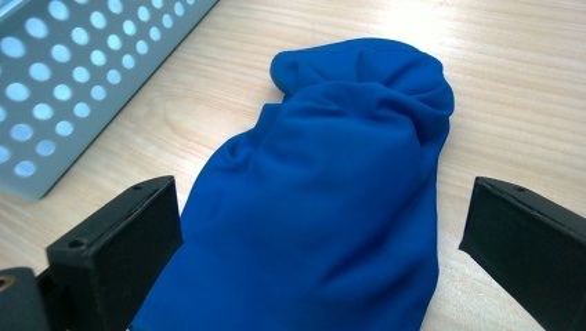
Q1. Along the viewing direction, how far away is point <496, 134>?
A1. 16.5 centimetres

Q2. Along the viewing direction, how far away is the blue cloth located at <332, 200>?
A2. 11.7 centimetres

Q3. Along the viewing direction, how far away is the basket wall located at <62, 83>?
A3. 16.9 centimetres

